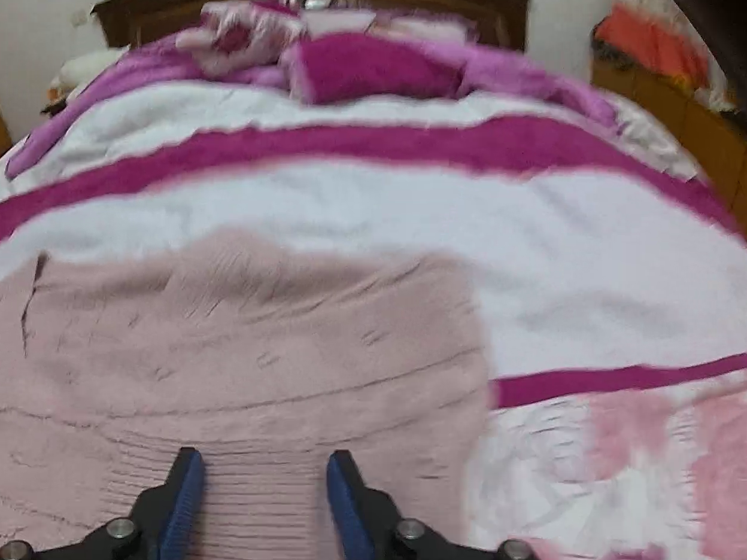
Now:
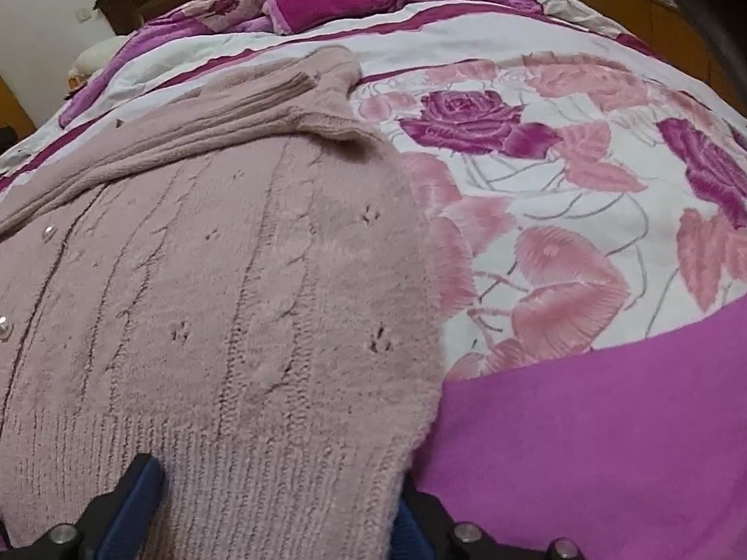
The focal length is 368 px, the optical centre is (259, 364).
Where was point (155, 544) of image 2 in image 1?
on the gripper
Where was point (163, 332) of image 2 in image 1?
out of view
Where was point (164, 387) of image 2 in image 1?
out of view
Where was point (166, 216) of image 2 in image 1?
out of view
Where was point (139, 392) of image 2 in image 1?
out of view
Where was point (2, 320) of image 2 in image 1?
out of view
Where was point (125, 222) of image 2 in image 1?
out of view
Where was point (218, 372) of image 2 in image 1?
out of view
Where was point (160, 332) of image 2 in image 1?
out of view
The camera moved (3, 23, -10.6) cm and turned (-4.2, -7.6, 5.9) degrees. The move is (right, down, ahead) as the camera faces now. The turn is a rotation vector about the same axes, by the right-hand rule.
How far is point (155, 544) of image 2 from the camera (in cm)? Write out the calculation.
Same point in image 1: it moves with the camera, so can't triangulate
Depth ~ 10.0 cm
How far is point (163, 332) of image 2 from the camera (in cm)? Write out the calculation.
Same point in image 1: out of view, so can't triangulate
Depth ~ 13.3 cm
